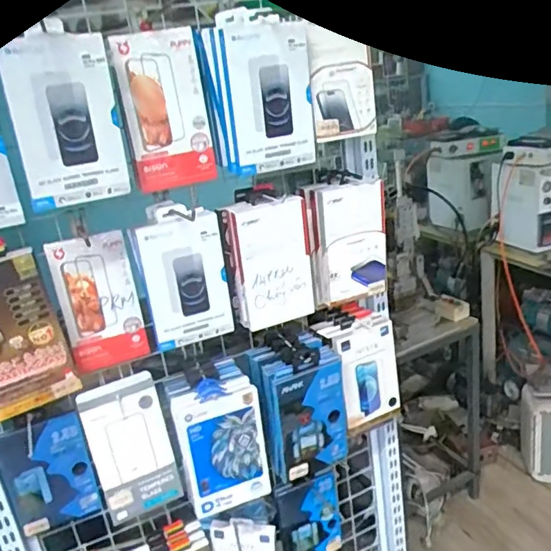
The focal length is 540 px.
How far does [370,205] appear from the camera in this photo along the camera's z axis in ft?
2.911

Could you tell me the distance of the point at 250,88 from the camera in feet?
2.379

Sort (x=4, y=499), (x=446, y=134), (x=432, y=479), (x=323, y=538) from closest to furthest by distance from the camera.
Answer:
(x=4, y=499)
(x=323, y=538)
(x=432, y=479)
(x=446, y=134)

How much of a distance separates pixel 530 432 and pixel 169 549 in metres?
1.495

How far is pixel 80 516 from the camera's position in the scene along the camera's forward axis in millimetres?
895

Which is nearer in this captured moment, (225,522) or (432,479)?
(225,522)

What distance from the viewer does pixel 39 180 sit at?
0.636 metres

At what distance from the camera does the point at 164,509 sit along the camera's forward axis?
94.0cm

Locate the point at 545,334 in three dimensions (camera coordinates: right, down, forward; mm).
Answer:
(1166, 257, 2350)

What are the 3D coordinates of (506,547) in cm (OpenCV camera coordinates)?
(76.2, 89.7, 179.5)

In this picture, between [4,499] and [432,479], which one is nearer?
[4,499]

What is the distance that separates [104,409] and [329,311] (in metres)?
0.416

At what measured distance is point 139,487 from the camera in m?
0.847

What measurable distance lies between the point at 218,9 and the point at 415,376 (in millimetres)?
2160

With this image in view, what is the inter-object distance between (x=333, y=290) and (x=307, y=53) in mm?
371

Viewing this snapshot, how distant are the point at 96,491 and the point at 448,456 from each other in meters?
1.529

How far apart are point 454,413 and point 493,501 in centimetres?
45.5

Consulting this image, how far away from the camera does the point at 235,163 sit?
76.7 centimetres

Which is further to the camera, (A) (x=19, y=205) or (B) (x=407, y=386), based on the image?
(B) (x=407, y=386)

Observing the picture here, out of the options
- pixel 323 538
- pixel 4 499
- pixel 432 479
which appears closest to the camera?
pixel 4 499

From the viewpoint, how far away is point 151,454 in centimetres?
85.0

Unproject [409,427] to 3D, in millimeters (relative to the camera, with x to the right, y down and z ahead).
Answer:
(530, 599, 2146)

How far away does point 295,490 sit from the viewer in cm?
102.5
